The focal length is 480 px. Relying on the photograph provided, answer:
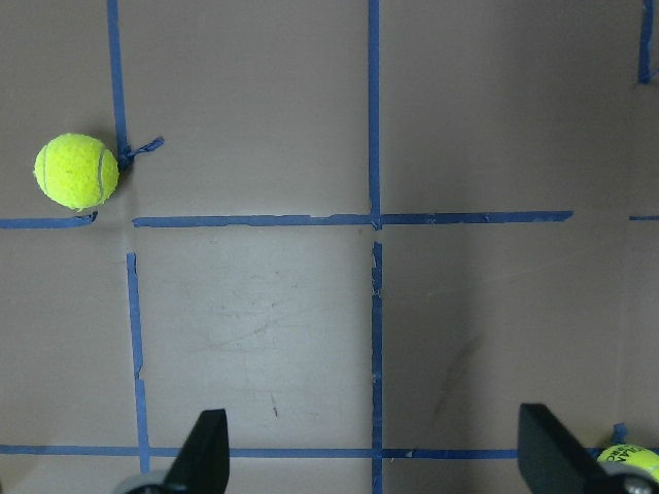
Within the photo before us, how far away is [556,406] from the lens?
1.550 ft

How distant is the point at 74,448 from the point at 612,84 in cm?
63.8

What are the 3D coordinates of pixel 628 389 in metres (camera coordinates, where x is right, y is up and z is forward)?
(0.290, -0.142, 0.468)

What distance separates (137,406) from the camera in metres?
0.488

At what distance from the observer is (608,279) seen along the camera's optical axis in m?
0.454

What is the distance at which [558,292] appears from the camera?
0.458 metres

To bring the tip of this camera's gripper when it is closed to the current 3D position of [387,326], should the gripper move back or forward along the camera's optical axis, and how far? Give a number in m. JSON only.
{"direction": "forward", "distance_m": 0.307}

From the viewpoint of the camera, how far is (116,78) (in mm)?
444

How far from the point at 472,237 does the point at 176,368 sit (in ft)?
1.051

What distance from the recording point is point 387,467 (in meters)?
0.487

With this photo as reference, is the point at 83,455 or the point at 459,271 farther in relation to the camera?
the point at 83,455

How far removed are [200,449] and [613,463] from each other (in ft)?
1.497

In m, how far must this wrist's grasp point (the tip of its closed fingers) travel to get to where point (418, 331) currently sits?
0.316

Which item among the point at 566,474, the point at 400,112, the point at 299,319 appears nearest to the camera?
the point at 566,474

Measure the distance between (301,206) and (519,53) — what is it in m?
0.243

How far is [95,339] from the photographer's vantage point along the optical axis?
1.572ft

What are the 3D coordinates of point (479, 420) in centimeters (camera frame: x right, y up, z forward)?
(14.6, -17.5, 47.7)

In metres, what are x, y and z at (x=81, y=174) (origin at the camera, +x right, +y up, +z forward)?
(-0.214, 0.061, 0.404)

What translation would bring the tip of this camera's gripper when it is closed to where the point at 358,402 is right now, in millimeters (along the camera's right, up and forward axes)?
(13, -99, 318)

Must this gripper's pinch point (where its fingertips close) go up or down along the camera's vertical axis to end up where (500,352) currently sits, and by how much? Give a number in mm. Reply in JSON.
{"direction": "down", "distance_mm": 46}

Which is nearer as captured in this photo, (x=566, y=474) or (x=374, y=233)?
(x=566, y=474)

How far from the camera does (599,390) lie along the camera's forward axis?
0.469m

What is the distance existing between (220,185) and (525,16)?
0.318 meters

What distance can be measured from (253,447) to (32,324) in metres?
0.256

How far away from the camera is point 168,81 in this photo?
443mm

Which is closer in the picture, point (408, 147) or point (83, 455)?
point (408, 147)

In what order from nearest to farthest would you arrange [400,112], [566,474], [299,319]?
1. [566,474]
2. [400,112]
3. [299,319]
